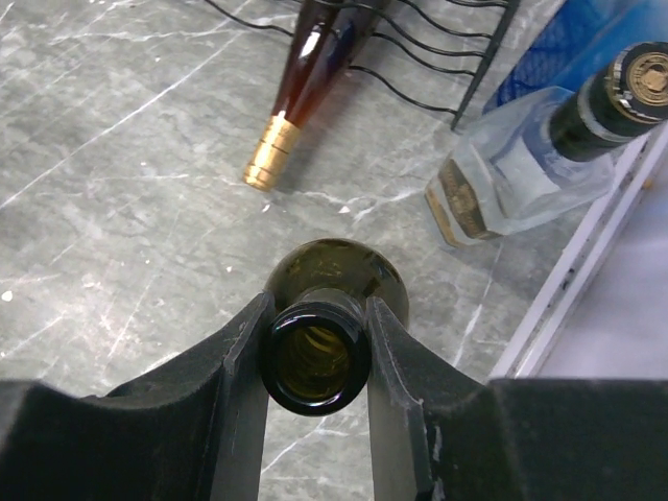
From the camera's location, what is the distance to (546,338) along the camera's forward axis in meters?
0.431

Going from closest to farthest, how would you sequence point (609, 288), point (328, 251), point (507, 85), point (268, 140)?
point (328, 251) < point (507, 85) < point (268, 140) < point (609, 288)

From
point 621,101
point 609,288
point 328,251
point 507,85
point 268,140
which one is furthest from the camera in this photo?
point 609,288

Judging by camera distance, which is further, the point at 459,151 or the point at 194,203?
the point at 194,203

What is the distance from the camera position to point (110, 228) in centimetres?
43.8

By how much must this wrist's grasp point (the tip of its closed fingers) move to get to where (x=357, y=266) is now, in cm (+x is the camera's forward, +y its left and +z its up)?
(5.0, -1.5, 1.1)

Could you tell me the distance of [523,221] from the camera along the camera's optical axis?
0.243 metres

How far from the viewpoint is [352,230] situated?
0.431 meters

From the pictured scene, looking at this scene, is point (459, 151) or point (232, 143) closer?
point (459, 151)

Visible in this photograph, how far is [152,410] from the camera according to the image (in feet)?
0.172

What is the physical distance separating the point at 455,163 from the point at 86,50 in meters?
0.398

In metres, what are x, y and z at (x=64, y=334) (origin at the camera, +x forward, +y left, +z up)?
(0.431, 0.257, -0.080)

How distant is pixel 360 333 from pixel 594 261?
15.97 inches

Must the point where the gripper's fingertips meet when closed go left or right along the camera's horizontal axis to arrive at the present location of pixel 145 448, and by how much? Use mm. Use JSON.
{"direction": "left", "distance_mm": 17}

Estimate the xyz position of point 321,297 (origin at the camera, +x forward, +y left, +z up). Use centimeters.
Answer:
(13.1, 0.3, -1.4)

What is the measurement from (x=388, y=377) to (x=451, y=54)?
427mm

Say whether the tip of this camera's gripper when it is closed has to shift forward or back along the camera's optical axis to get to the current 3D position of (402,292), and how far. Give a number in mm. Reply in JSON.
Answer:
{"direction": "forward", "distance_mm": 62}

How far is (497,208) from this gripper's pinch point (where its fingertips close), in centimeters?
14.4

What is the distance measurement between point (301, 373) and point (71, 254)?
403mm

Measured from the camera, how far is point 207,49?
449 mm

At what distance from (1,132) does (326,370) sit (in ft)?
1.604

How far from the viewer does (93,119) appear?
0.447m

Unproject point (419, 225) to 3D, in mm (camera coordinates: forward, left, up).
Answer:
(430, -81, 23)

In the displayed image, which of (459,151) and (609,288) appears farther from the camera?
(609,288)

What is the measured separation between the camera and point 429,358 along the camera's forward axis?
9.1cm

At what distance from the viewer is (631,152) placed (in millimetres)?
438

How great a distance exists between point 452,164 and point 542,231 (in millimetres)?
194
